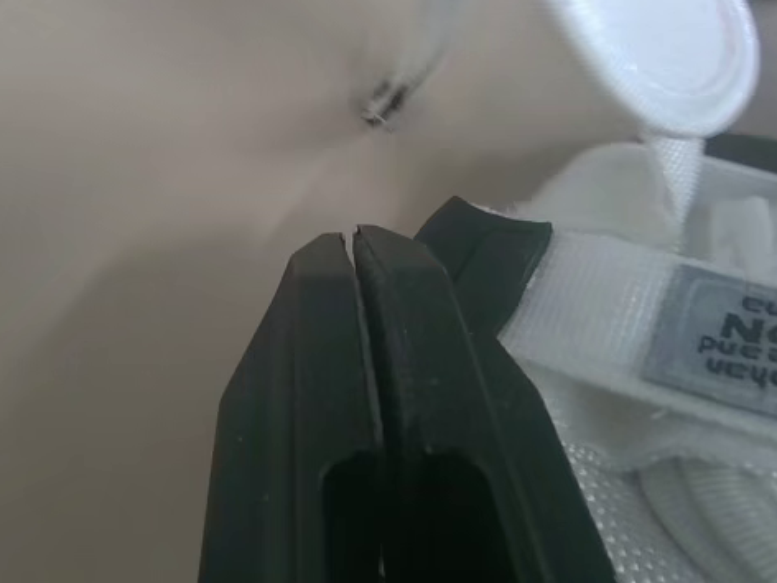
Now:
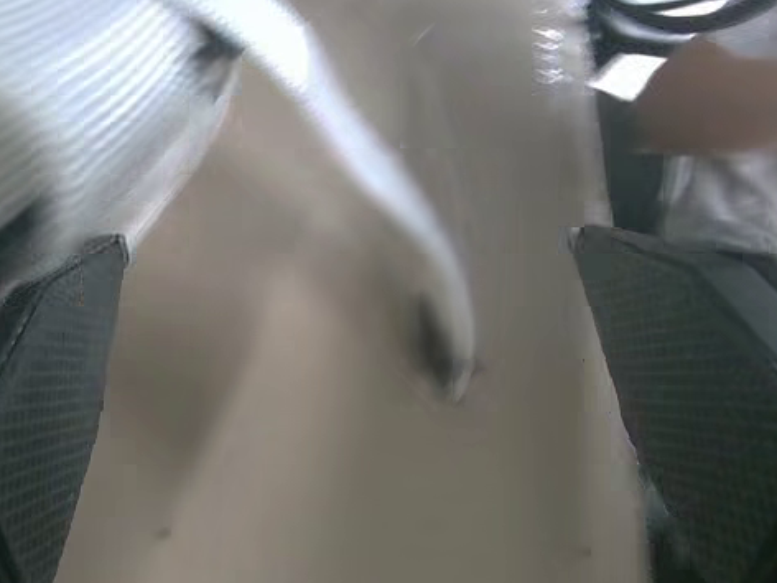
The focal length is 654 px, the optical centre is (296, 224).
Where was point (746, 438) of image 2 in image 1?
on the gripper
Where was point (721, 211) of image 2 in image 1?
out of view
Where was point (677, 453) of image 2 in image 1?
on the gripper
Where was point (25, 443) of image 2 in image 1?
on the gripper
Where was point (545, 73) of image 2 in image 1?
out of view
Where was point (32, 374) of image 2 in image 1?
on the gripper
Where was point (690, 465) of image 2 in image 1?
on the gripper
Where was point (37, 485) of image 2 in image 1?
on the gripper
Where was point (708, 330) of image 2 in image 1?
on the gripper
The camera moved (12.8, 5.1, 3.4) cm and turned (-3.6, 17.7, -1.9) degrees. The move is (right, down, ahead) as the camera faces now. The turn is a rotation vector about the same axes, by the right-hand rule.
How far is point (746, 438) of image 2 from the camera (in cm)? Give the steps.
In image 1: it moves with the camera, so can't triangulate
Depth by eye ≈ 6.3 cm
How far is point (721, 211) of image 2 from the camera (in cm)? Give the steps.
In image 1: out of view, so can't triangulate
Depth by eye ≈ 76.4 cm
